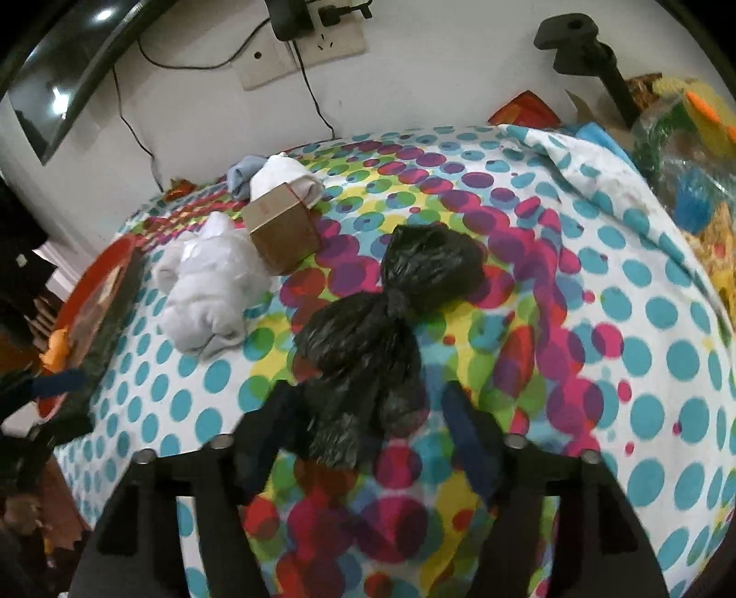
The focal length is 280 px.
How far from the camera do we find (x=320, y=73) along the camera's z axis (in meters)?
0.250

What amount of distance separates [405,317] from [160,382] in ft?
0.641

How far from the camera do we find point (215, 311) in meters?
0.158

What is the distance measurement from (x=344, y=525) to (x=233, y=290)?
0.150 m

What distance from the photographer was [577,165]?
0.521ft

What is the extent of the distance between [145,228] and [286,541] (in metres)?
0.519

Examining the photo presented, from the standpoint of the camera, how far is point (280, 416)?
90 millimetres

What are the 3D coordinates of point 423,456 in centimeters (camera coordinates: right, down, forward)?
(2.5, 6.3, 11.2)

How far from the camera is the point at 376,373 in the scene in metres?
0.118

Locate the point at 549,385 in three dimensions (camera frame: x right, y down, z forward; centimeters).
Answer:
(8.6, 3.4, 11.1)

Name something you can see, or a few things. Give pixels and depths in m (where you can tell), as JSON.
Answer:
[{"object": "cardboard box", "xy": [283, 230], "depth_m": 0.178}, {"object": "black plastic bag", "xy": [391, 322], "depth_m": 0.127}, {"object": "dotted cloth", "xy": [644, 322]}]

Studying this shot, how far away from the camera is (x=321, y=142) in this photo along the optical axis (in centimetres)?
33.1

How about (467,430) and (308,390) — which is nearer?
(467,430)

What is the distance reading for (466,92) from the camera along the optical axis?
0.805ft

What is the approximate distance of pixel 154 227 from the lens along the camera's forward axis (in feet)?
1.200

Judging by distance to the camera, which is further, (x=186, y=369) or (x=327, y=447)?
(x=186, y=369)

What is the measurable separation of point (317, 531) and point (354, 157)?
13.07 inches

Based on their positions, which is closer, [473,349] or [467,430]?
[467,430]
